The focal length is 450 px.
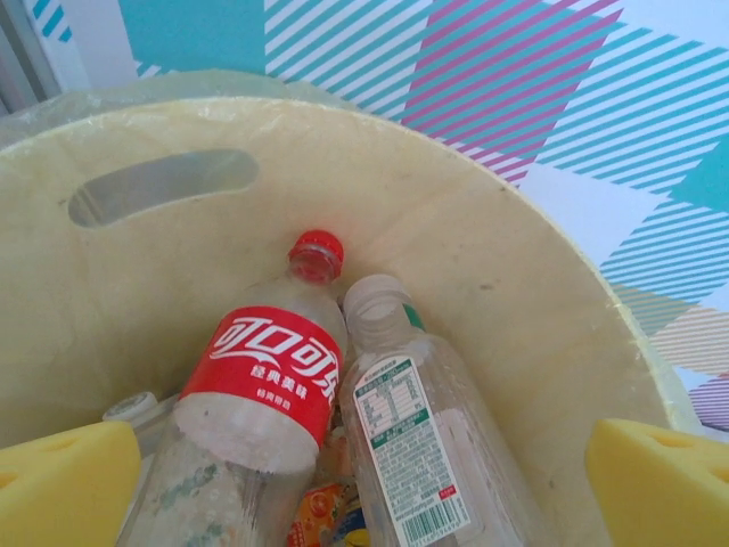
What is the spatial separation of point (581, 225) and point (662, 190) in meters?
0.052

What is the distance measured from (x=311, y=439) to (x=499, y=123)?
207mm

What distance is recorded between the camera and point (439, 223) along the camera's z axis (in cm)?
22.1

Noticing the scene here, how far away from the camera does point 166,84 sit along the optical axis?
214 millimetres

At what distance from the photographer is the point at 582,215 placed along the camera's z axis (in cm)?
30.6

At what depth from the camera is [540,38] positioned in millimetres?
225

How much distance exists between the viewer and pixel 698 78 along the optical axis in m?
0.224

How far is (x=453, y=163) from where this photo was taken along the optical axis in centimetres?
20.0

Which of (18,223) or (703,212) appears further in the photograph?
(703,212)

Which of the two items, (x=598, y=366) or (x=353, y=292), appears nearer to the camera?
(x=598, y=366)

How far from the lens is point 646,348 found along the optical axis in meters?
0.152

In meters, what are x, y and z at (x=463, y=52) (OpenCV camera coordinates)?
(0.056, -0.119, 0.239)

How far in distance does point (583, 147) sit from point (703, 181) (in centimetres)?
7.6

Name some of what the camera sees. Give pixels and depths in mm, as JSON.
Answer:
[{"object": "green-and-white label", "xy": [416, 438], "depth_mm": 169}, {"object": "bin", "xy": [490, 262], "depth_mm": 211}]

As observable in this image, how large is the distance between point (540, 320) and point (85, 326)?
0.215 meters

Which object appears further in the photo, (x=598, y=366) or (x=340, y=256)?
(x=340, y=256)

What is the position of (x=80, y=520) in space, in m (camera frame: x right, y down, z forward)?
(-0.047, 0.042, 0.075)

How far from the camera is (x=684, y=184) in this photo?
0.272 m
